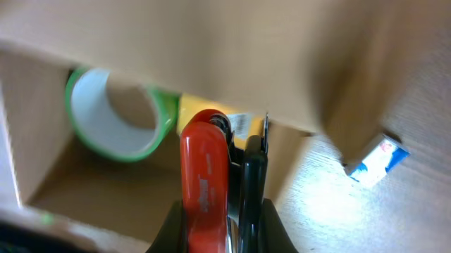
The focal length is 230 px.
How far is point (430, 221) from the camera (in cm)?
25.9
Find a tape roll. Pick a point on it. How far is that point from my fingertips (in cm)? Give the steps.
Where the fingertips would meet: pixel (222, 209), depth ~ 9.5 cm
Tape roll: pixel (122, 139), depth ~ 21.6 cm
Ahead = object depth - fingertip depth = 21.6 - 9.5 = 12.1 cm
Right of the fingertips ~ -9.5 cm
Down from the fingertips ~ -2.2 cm
Distance = sqrt(ahead**2 + right**2 + down**2) = sqrt(12.1**2 + (-9.5)**2 + (-2.2)**2) = 15.5 cm
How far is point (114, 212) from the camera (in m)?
0.19
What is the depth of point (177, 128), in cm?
24.0
